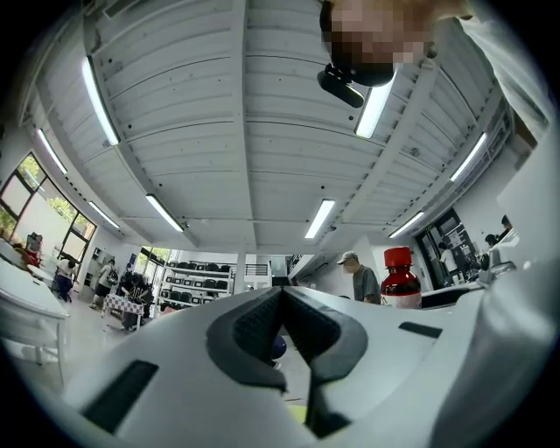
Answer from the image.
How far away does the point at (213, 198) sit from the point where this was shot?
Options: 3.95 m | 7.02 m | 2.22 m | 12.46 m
2.22 m
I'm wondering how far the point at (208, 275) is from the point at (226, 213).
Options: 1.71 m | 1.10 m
1.71 m
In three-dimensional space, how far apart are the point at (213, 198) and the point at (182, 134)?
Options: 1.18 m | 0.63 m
1.18 m
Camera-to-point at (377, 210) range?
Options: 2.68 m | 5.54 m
2.68 m
